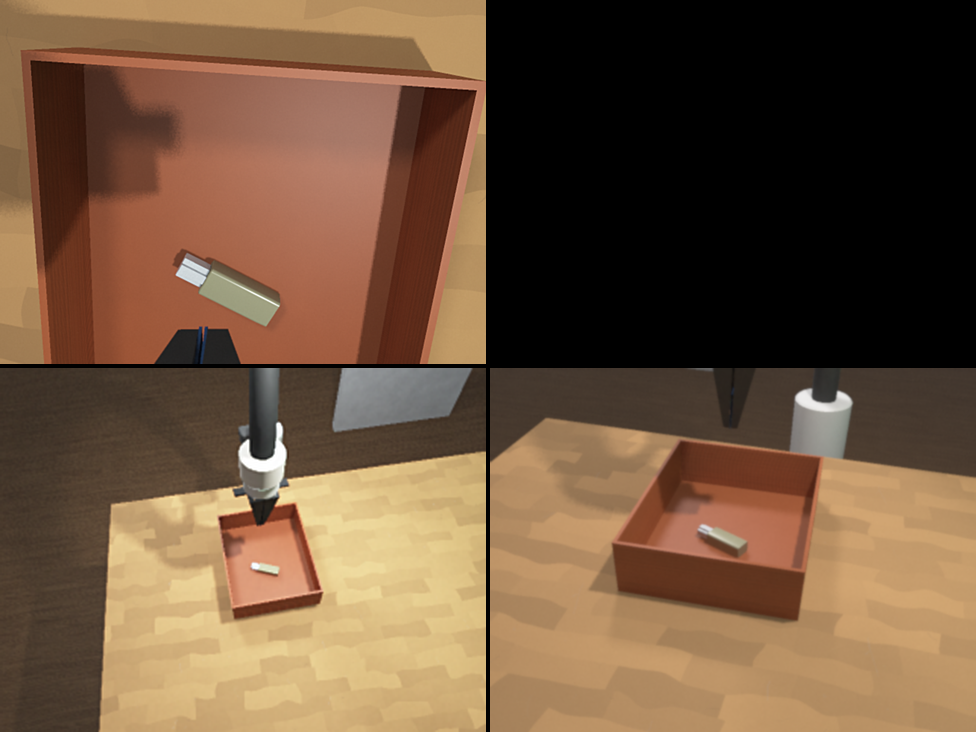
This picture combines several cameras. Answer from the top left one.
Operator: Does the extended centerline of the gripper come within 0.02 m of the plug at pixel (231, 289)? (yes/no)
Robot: No
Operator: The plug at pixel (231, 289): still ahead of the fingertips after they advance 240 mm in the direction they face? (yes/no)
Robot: No
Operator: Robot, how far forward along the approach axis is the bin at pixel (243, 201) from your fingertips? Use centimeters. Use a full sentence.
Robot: Projected onto the approach axis, the distance from the fingertips to the bin at pixel (243, 201) comes to 11.7 cm.
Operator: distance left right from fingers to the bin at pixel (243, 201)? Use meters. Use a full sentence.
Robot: The off-center distance of the bin at pixel (243, 201) from the gripper centerline is 0.012 m to the right.
